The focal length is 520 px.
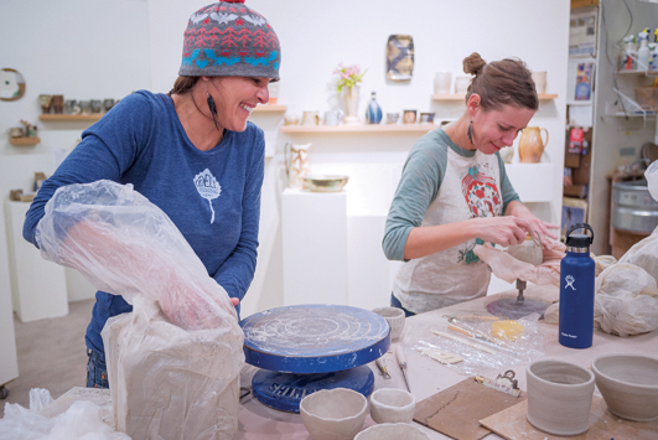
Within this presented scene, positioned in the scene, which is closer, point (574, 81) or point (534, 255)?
point (534, 255)

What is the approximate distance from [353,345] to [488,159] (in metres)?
1.05

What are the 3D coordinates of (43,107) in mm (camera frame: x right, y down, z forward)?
(-2496, -988, 4527)

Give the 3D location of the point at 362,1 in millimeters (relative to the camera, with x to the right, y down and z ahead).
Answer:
(253, -1647, 3865)

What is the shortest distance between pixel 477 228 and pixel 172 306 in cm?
90

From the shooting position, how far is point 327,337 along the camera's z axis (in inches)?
42.2

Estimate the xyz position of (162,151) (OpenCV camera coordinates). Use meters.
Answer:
(-0.39, -0.16, 1.23)

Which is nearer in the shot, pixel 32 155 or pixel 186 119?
pixel 186 119

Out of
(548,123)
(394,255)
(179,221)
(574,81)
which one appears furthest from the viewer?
(574,81)

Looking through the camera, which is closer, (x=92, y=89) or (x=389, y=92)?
(x=389, y=92)

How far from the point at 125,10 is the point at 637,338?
4.91m

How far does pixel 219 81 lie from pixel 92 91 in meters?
4.11

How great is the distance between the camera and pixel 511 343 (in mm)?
1289

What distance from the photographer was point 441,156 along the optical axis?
1642 millimetres

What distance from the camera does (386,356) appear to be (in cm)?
125

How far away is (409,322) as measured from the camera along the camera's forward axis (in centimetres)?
146

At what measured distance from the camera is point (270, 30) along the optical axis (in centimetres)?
126

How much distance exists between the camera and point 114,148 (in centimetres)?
112

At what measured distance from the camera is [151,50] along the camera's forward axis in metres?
3.88

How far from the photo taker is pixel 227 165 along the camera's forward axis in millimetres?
1331

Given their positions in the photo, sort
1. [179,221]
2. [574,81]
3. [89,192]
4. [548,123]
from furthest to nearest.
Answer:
[574,81] > [548,123] > [179,221] > [89,192]

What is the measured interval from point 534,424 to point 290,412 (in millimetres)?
450

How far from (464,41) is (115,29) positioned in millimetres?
3158
